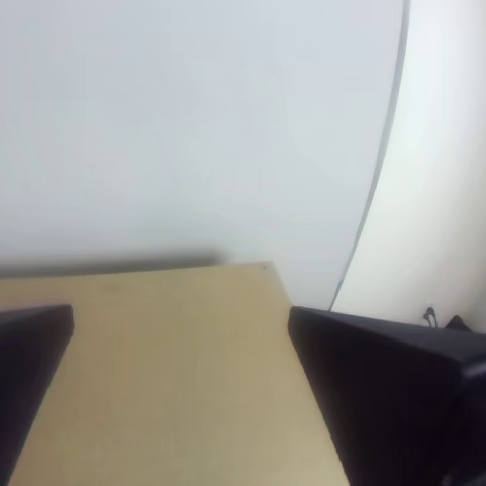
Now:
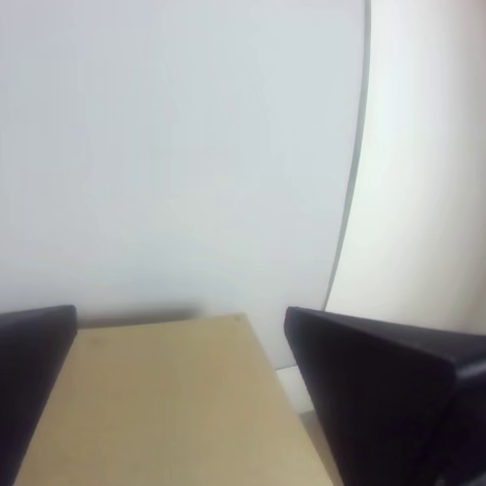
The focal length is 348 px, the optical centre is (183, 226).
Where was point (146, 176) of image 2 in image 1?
[170, 113]
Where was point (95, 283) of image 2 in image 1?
[112, 227]
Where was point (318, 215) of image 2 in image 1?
[350, 166]
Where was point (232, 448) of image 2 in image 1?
[252, 411]
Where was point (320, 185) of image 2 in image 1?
[354, 134]
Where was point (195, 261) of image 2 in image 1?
[219, 206]
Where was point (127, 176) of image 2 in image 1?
[150, 113]
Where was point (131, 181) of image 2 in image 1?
[154, 118]
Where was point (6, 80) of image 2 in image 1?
[19, 12]
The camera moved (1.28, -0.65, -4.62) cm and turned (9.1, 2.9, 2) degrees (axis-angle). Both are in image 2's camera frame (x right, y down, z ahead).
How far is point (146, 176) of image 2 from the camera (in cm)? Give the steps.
Match in image 1: (170, 113)
Lens distortion: small
With the camera's turn undone = (170, 113) rotated by (-9.1, -2.9, -2) degrees = (150, 172)
Disparity in x = 150 - 146 = 4 px, too small to triangulate
Depth ~ 67.2 cm
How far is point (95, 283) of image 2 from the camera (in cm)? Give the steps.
Match in image 1: (112, 227)
Lens distortion: small
With the camera's turn undone = (112, 227) rotated by (-9.1, -2.9, -2) degrees = (93, 286)
Disparity in y = 286 - 283 = 3 px, too small to triangulate
Depth ~ 76.0 cm
